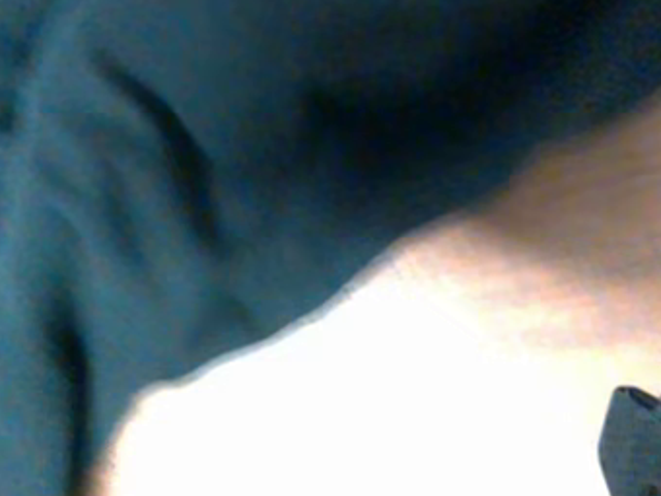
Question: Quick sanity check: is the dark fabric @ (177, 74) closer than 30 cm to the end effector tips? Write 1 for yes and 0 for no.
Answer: 1

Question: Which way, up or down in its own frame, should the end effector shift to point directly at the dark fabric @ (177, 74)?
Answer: up

